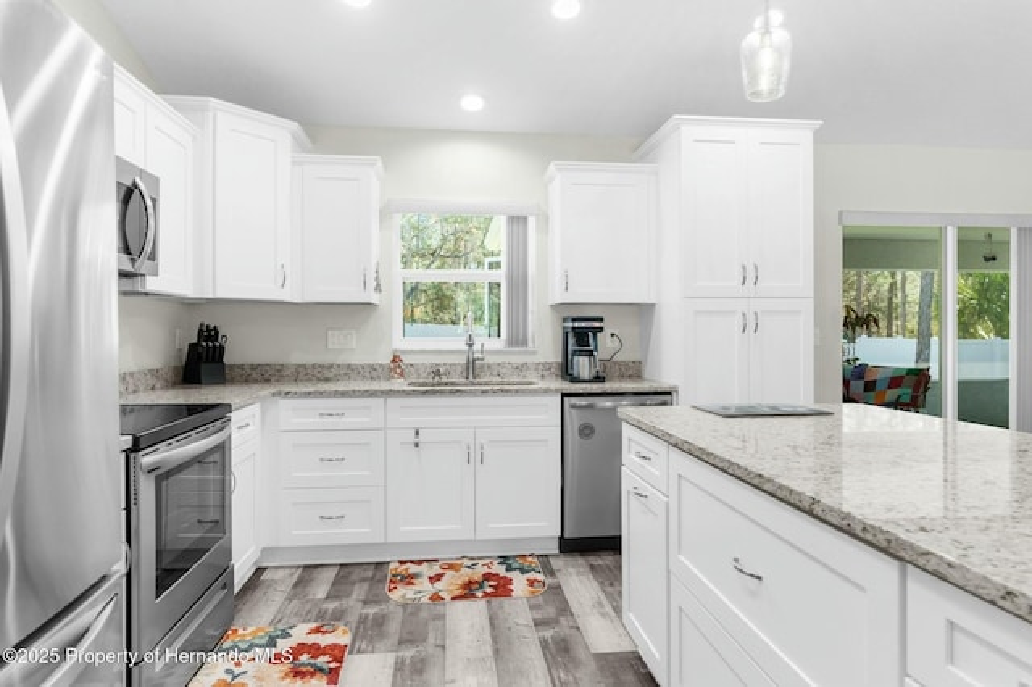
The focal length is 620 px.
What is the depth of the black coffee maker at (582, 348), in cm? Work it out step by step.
Edge pixels: (582, 315), (583, 381)
Actual size ≈ 39.0 cm
Size in pixels = √((583 − 582)² + (381 − 315)²) = 66 px
Depth = focal length × actual size / size in pixels = 620 × 39.0 / 66 = 366.4 cm
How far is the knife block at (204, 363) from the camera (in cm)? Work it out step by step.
Edge pixels: (183, 366), (225, 366)
Actual size ≈ 23.9 cm
Size in pixels = 225 − 183 = 42 px
Depth = focal length × actual size / size in pixels = 620 × 23.9 / 42 = 352.8 cm
